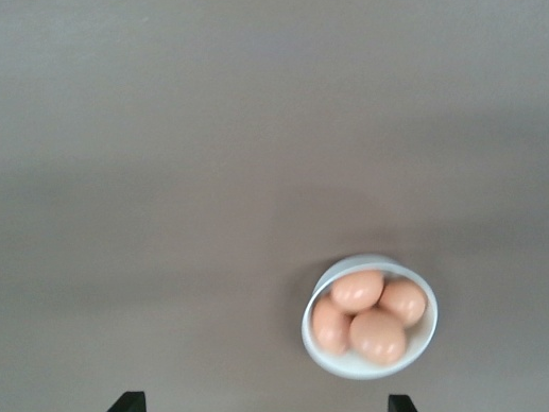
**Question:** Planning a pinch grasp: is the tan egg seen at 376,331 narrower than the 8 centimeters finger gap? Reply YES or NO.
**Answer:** YES.

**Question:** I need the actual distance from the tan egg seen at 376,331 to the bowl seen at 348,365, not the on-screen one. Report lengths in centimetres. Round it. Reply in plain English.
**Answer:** Approximately 6 centimeters.

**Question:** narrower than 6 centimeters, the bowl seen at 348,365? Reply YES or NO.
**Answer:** NO.

